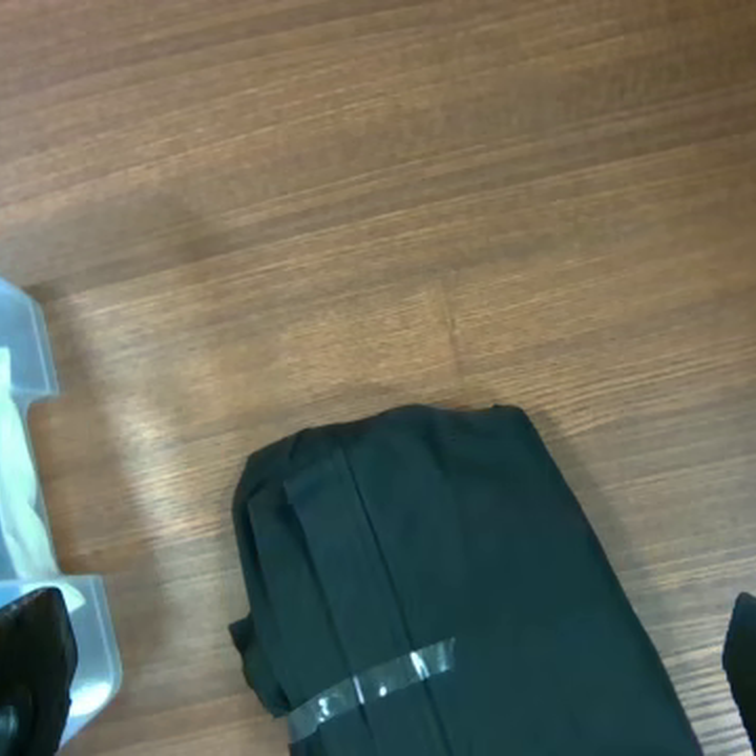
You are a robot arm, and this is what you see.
How far from the camera would you say the dark garment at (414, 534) is?
A: 45 centimetres B: 32 centimetres C: 92 centimetres D: 64 centimetres
B: 32 centimetres
